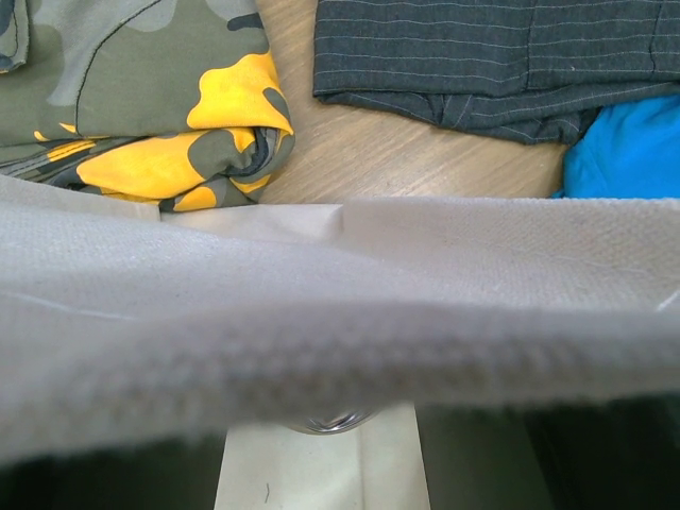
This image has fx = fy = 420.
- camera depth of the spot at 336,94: 27.1 centimeters
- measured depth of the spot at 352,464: 26.8 centimeters
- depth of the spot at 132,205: 24.4 centimeters
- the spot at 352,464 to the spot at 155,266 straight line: 22.9 centimeters
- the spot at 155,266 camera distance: 8.5 centimeters
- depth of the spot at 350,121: 28.0 centimeters
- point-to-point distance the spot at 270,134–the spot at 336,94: 5.5 centimeters
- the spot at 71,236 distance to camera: 9.1 centimeters
